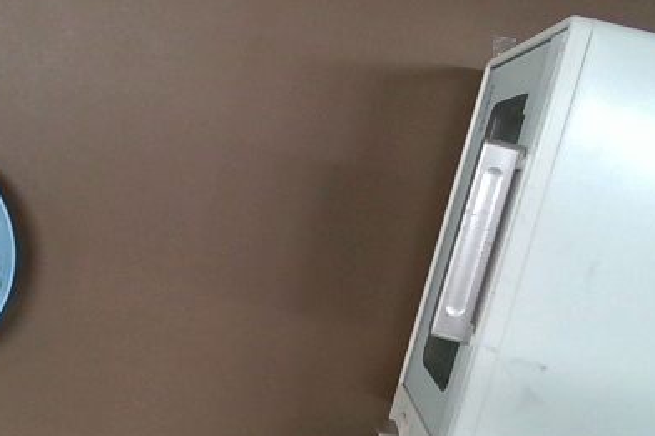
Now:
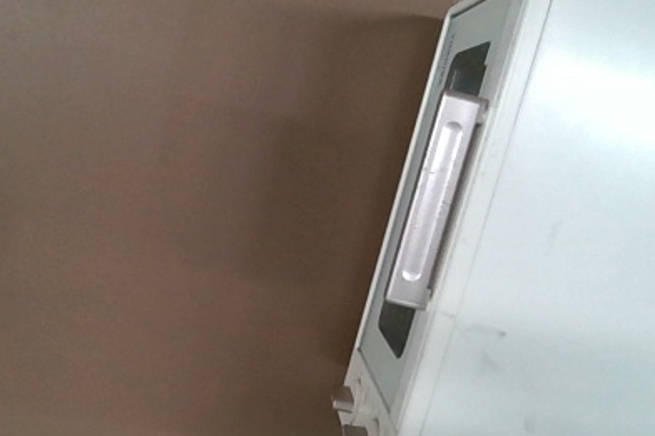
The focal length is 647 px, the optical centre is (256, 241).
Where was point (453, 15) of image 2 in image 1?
[492, 67]
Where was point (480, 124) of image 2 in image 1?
[519, 170]
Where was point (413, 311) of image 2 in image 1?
[457, 345]
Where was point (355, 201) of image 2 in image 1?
[399, 241]
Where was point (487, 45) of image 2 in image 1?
[524, 96]
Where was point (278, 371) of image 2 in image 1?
[324, 405]
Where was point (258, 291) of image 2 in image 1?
[305, 326]
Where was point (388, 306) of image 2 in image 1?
[432, 340]
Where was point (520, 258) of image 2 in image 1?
[560, 295]
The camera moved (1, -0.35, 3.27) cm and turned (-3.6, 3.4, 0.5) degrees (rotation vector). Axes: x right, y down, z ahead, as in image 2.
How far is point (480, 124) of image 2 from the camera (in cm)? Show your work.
In image 1: (519, 170)
Lens distortion: small
Without the rotation = (519, 170) rotated by (3.6, -3.4, -0.5) degrees = (477, 128)
Shift in y = 128 - 124 = 4 px, too small to triangulate
Depth by eye ≈ 38.4 cm
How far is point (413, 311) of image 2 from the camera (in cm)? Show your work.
In image 1: (457, 345)
Lens distortion: small
Without the rotation = (457, 345) rotated by (3.6, -3.4, -0.5) degrees = (415, 301)
Shift in y = 301 - 311 = -10 px
Pixels from centre = 301 - 241 = 60 px
Depth = (focal length * move down - pixels from centre * move ahead) / shift = (647 * (-0.35) - 60 * 3.27) / (-10) = (-226.45 - 196.2) / (-10) = -422.65 / (-10) = 42.3 cm
